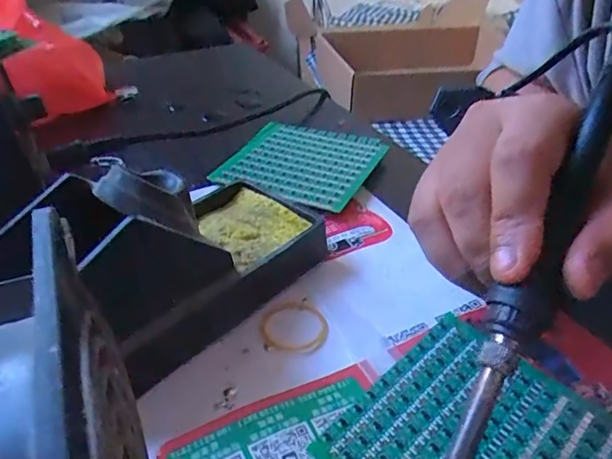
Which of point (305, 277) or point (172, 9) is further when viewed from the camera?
point (172, 9)

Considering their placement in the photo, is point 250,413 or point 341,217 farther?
point 341,217

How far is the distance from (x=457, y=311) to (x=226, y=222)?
0.13 m

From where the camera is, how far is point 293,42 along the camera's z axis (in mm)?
1842

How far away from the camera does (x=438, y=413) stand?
0.20 metres

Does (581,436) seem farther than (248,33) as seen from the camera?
No

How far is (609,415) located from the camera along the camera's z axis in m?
0.20

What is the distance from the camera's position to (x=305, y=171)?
13.77 inches

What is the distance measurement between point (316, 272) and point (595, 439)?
14.7 centimetres

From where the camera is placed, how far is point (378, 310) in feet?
0.84

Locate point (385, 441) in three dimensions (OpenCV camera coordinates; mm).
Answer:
(30, 79, 190)

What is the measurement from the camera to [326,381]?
0.712 feet

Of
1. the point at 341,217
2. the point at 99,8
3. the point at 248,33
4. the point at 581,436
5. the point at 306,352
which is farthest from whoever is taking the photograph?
the point at 248,33

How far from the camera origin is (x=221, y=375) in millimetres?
222

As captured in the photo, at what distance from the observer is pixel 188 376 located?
22.2 centimetres

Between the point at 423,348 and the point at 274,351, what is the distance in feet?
0.22

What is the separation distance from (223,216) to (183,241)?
79mm

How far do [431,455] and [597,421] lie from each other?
6.9 centimetres

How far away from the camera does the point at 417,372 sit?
0.21 m

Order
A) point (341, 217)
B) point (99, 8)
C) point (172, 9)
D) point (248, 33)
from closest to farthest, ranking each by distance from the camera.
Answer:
point (341, 217) < point (99, 8) < point (172, 9) < point (248, 33)

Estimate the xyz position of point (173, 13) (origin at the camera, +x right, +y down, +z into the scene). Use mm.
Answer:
(-398, -647, 1519)

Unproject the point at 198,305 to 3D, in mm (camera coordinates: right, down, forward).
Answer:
(-49, 34, 229)

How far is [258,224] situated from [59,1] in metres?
1.45
